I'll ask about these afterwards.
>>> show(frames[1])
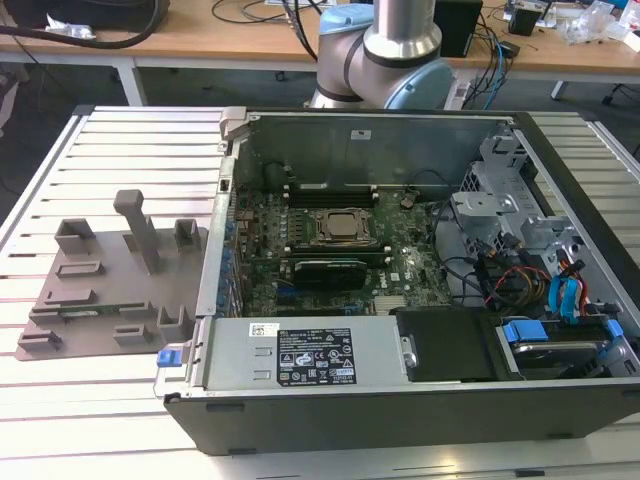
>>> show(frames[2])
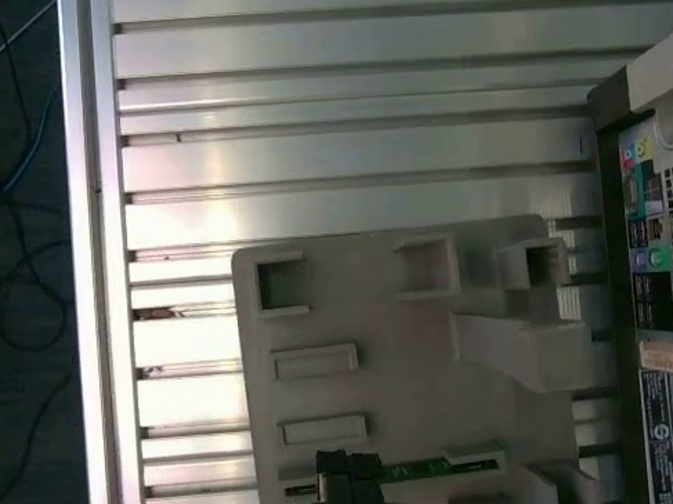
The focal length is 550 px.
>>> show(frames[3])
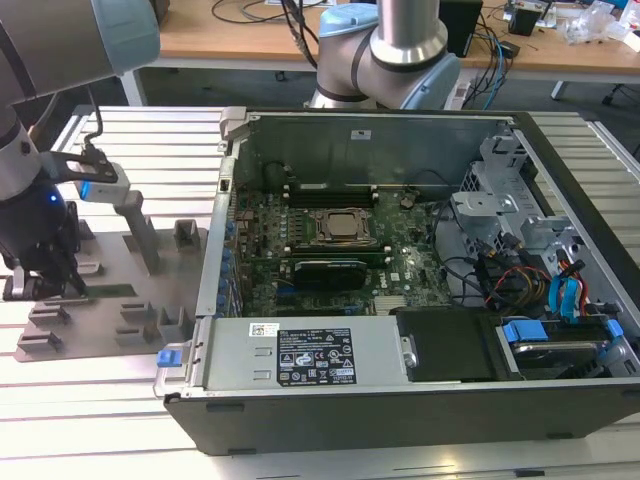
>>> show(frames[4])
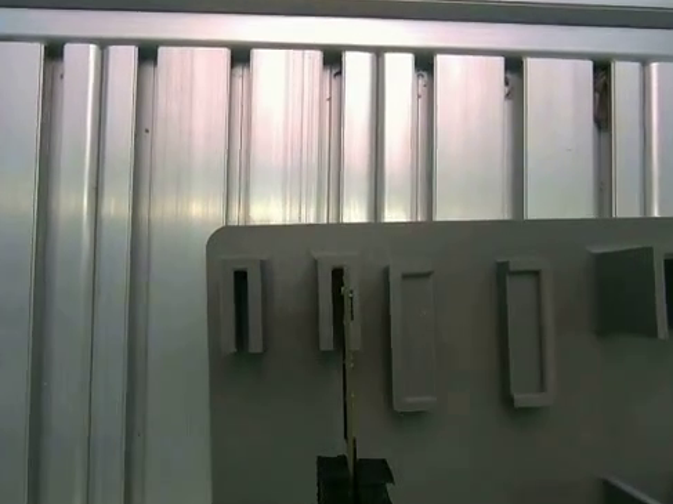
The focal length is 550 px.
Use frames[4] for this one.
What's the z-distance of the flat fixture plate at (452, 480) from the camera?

9 inches

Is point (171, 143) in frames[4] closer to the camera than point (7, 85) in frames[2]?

yep

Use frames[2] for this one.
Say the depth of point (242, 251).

14 inches

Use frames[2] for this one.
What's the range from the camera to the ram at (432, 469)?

14 inches

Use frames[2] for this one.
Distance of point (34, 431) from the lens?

44 inches

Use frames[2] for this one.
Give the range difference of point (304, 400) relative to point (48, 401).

-31 inches

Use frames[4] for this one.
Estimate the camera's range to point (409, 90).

9 inches

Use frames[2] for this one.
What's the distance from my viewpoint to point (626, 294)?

15 inches

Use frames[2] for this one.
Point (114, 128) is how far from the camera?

15 inches

